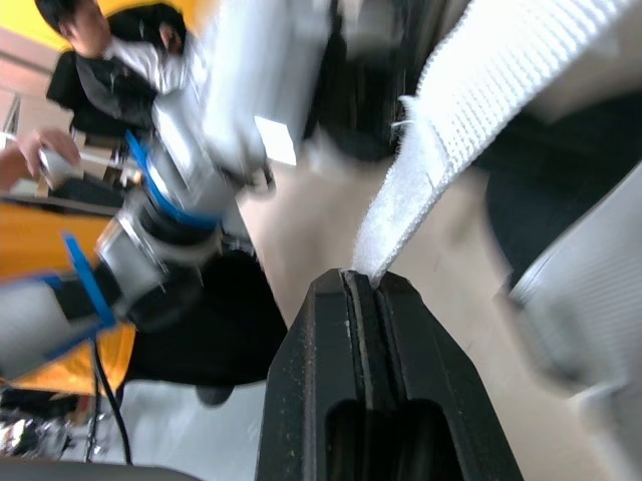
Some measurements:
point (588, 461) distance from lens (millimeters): 138
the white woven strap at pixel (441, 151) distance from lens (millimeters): 69
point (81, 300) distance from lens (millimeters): 266
